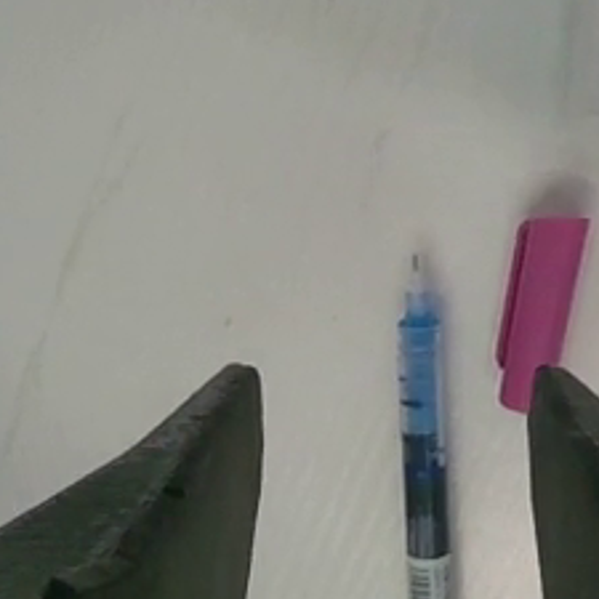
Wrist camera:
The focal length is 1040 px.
Query: Which border of the frame, right or left, lies nearest the magenta cap near (547, 240)?
Result: right
Query: If the magenta cap near (547, 240) is the target, which direction of camera turn would correct the aim, left or right?
Result: right
